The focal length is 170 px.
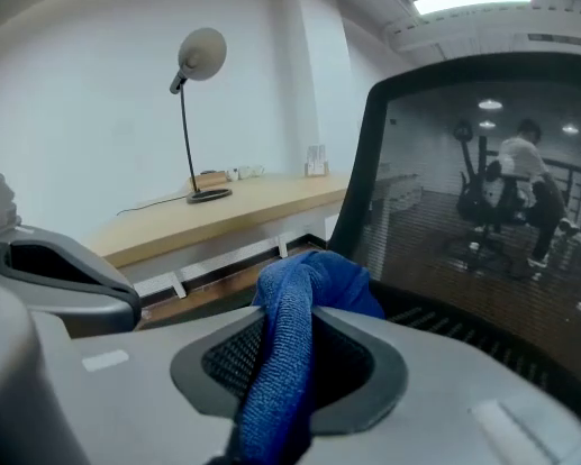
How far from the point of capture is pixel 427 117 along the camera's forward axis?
0.152 m

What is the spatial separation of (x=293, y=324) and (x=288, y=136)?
149.7 centimetres

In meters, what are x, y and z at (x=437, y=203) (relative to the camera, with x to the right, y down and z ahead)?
(0.159, -0.030, 0.148)

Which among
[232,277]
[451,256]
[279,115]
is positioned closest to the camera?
[451,256]

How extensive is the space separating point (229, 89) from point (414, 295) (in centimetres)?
148.9

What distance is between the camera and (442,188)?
14.4 cm

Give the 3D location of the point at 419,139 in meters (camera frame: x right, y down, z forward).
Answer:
(0.160, -0.114, 0.163)

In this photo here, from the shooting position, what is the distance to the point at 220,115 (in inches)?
39.67

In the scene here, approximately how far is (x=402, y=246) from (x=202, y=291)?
4.876 ft

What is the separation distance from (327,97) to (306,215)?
4.243 ft

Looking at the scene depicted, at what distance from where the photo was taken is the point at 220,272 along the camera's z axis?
1.404 meters

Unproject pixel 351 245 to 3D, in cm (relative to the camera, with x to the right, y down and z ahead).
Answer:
(8.6, 1.9, 23.4)

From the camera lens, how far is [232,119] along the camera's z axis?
41.66 inches

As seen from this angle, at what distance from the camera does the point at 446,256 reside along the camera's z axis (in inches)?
5.46

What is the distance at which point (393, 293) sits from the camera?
18.4 cm

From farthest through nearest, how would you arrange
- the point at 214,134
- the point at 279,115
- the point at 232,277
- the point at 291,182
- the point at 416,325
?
the point at 232,277, the point at 279,115, the point at 214,134, the point at 291,182, the point at 416,325

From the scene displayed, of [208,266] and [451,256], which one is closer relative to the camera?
[451,256]

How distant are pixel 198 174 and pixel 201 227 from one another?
101.8cm

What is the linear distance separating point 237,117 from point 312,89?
601 millimetres

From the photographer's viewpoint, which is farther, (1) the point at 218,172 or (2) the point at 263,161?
(2) the point at 263,161

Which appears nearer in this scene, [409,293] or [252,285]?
[409,293]

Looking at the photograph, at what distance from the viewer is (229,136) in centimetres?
109.2

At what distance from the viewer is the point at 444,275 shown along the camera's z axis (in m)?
0.140
